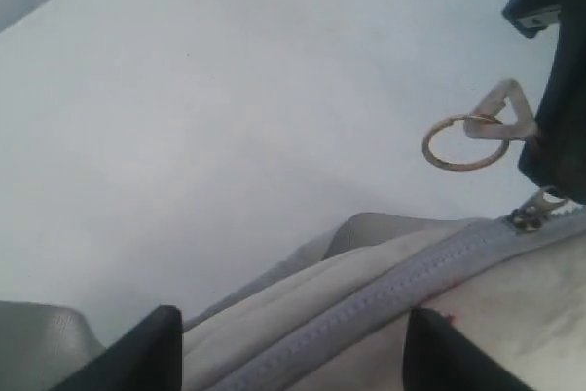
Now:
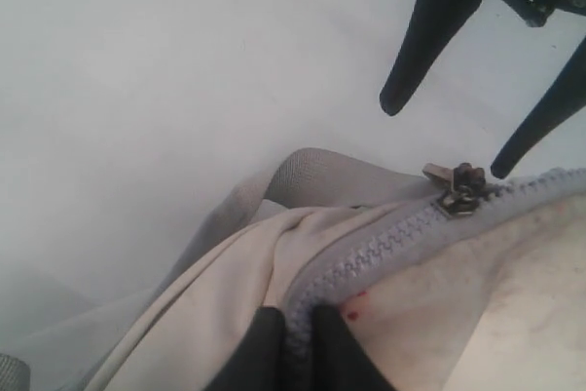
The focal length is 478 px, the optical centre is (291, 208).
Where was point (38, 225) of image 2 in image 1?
[91, 307]
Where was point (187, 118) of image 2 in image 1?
[213, 204]
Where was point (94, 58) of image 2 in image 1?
[134, 161]
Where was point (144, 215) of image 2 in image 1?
[180, 292]
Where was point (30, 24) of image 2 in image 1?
[81, 138]
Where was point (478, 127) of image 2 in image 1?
[474, 189]
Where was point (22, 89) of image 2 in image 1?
[76, 192]
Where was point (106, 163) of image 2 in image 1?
[146, 249]
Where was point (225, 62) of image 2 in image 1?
[243, 153]
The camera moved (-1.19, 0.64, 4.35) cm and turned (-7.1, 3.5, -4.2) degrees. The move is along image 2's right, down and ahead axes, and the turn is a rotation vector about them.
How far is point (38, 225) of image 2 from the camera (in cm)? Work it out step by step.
In image 1: (91, 307)
Lens distortion: small
Without the rotation = (91, 307) rotated by (7.1, -3.5, 4.2) degrees = (55, 232)
Parallax in x = 55 - 38 = 17 px
Pixels from centre = 55 - 291 = -236 px
Depth = (focal length * move right - pixels from centre * move ahead) / parallax = (478 * (-1.19) - (-236) * 4.35) / 17 = (-568.82 - (-1026.6)) / 17 = 457.78 / 17 = 26.9 cm
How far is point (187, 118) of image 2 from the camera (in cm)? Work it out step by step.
In image 1: (213, 204)
Lens distortion: small
Without the rotation = (213, 204) rotated by (7.1, -3.5, 4.2) degrees = (184, 137)
Parallax in y = 137 - 118 = 19 px
Pixels from centre = 137 - 208 = -71 px
Depth = (focal length * move down - pixels from centre * move ahead) / parallax = (478 * 0.64 - (-71) * 4.35) / 19 = (305.92 - (-308.85)) / 19 = 614.77 / 19 = 32.4 cm
